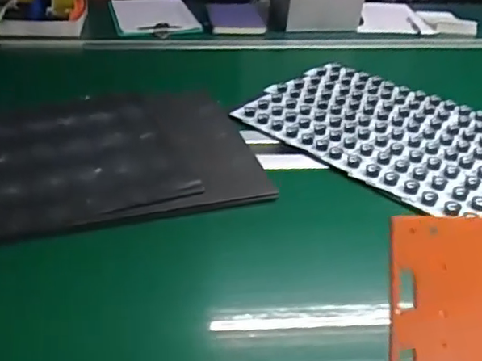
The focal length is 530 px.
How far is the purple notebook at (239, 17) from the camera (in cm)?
143.5
